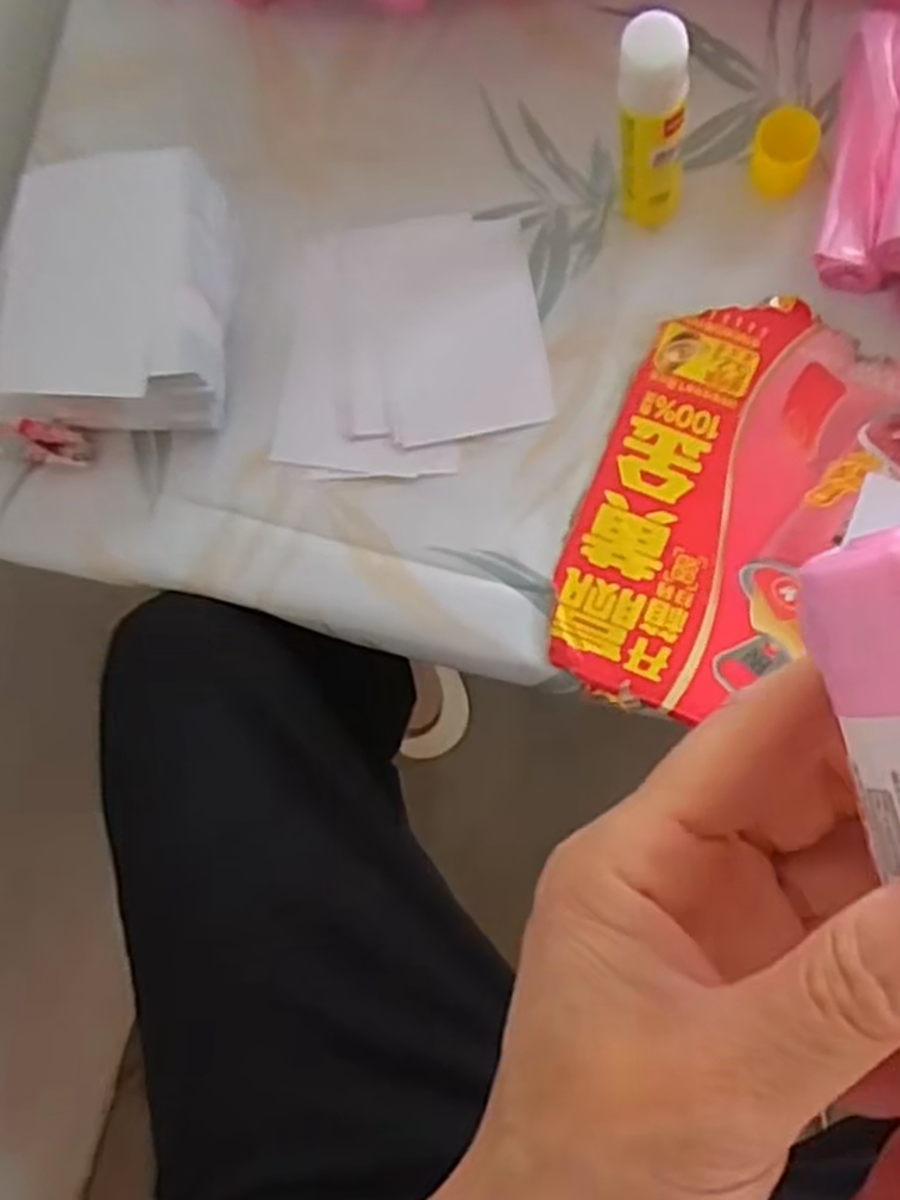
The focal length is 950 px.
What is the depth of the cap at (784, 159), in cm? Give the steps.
Opposite edges: (784, 105), (784, 200)
Actual size: about 4.7 cm
Size in the image = 200 - 105 = 95 px
Distance = focal length * actual size / size in the image = 950 * 4.7 / 95 = 47.0 cm
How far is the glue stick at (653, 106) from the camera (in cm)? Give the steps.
Opposite edges: (653, 9), (653, 228)
Actual size: about 10.0 cm
Size in the image = 228 - 9 = 219 px
Distance = focal length * actual size / size in the image = 950 * 10.0 / 219 = 43.4 cm
